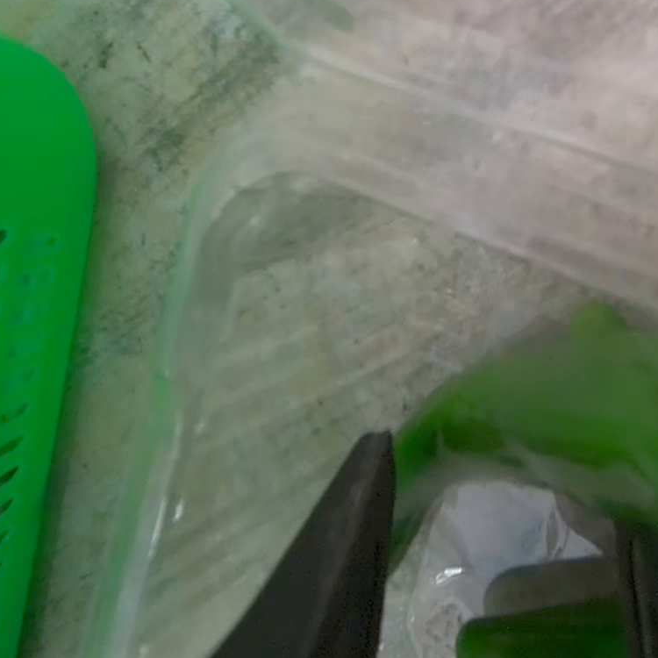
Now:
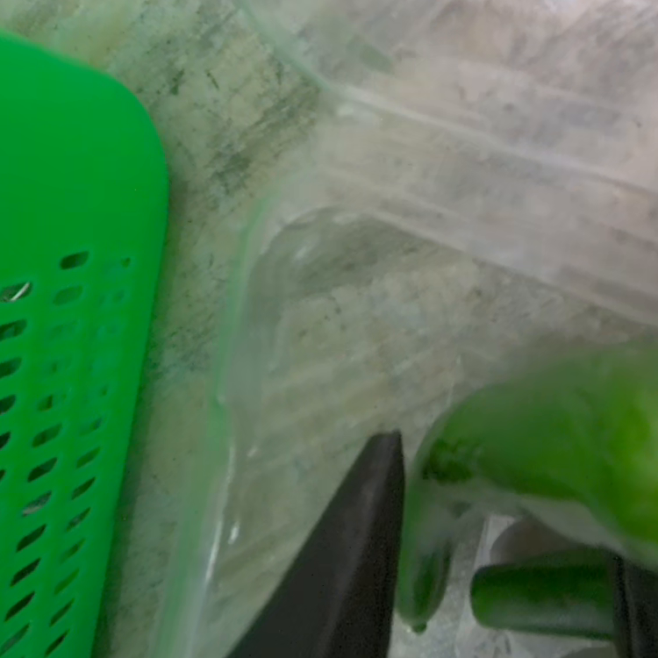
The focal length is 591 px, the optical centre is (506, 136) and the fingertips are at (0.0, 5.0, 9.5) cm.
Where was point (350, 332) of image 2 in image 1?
[290, 310]
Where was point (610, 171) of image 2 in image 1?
[563, 136]
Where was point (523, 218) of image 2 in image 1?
[484, 183]
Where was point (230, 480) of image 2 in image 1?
[175, 456]
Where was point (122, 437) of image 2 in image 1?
[49, 424]
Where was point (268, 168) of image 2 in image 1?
[204, 144]
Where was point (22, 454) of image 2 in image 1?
out of view
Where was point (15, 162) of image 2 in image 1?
out of view
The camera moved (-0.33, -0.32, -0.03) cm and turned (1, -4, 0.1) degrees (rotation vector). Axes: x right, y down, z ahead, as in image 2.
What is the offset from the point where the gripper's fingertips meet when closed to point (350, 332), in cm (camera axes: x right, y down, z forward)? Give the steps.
Match in image 1: (290, 310)
Lens distortion: small
With the camera's turn undone = (290, 310) rotated by (-1, 4, -0.1) degrees = (335, 318)
Disparity in x = 335 − 350 = -15 px
Pixels from centre = 335 − 506 = -171 px
Depth = (focal length × move right − pixels from centre × move ahead) / disparity = (591 × (-0.33) − (-171) × (-0.03)) / (-15) = (-195.03 − 5.13) / (-15) = -200.16 / (-15) = 13.3 cm
Right of the camera ≈ -3.5 cm
Down from the camera ≈ 4.1 cm
Offset = (right, down, depth) − fingertips = (-3.5, 4.1, 13.3) − (0.0, 5.0, 9.5) = (-3.5, -0.9, 3.8) cm
Would the fingertips close on that exact spot? no
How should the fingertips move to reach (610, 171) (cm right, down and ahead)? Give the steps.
Match in image 1: (563, 136)
Lens distortion: small, but non-square pixels can throw off triangulation
Depth ≈ 11.4 cm
Right of the camera = (x − centre x) × depth / focal length = (610 − 506) × 11.4 / 591 = 2.0 cm
Down from the camera = (y − centre y) × depth / focal length = (171 − 136) × 11.4 / 591 = 0.7 cm
Offset = (right, down, depth) − fingertips = (2.0, 0.7, 11.4) − (0.0, 5.0, 9.5) = (2.0, -4.3, 1.9) cm
Would the fingertips close on that exact spot? no
